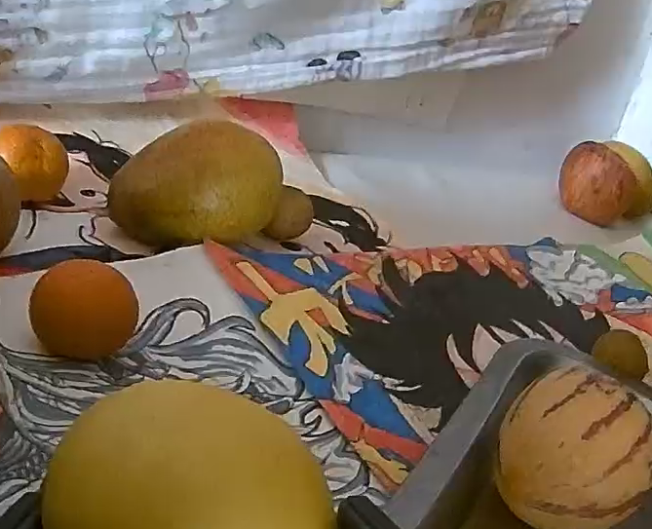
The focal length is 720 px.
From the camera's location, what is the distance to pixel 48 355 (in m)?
0.210

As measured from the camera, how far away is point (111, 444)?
0.116 meters

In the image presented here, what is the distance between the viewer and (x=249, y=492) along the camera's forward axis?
0.114 meters

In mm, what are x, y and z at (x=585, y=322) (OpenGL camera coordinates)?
(139, -28, -373)

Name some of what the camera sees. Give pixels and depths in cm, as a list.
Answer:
- striped tan fruit (579, 451): 19.3 cm
- small red fruit (603, 183): 52.1 cm
- round yellow fruit (189, 514): 10.9 cm

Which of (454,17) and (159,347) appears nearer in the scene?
(159,347)

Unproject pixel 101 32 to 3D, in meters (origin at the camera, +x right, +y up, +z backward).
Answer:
(-0.103, 0.113, -0.327)

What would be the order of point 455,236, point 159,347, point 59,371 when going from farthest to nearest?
point 455,236 → point 159,347 → point 59,371

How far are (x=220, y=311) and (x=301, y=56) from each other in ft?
0.651

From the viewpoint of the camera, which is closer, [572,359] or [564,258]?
[572,359]

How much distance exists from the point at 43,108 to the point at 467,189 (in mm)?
286

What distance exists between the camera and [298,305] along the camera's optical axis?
281mm

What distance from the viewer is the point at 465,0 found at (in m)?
0.426

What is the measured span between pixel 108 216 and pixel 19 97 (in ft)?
0.276

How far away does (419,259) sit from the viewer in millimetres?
363

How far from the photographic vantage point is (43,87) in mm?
329

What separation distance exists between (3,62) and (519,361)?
26.3 centimetres

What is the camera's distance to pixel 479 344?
310mm
